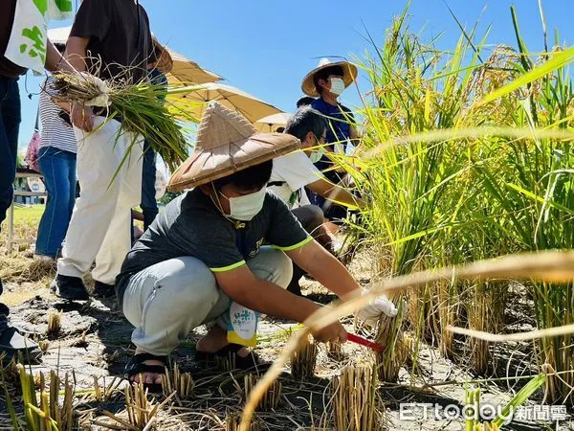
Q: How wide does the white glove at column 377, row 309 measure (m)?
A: 0.11 metres
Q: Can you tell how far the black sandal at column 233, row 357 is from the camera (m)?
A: 2.37 metres
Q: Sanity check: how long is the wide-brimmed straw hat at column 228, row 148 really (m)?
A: 0.38 metres
